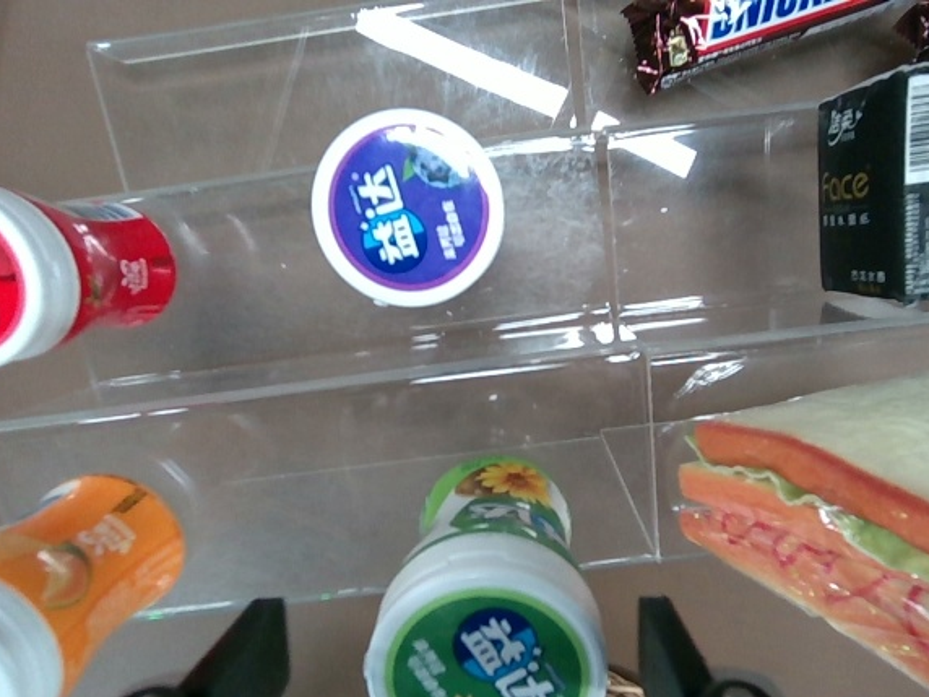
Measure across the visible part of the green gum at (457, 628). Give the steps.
Physical size ≈ 5.3 cm
Endpoints: (366, 652), (591, 595)
Size in pixels = √((591 - 366)² + (652 - 595)²) = 232 px
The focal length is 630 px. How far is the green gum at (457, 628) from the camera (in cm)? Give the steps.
Depth = focal length × physical size / size in pixels = 630 × 5.3 / 232 = 14.4 cm
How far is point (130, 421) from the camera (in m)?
0.212
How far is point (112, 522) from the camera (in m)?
0.195
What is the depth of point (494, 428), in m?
0.218
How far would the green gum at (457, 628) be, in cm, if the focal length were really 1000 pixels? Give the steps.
Depth = focal length × physical size / size in pixels = 1000 × 5.3 / 232 = 22.8 cm
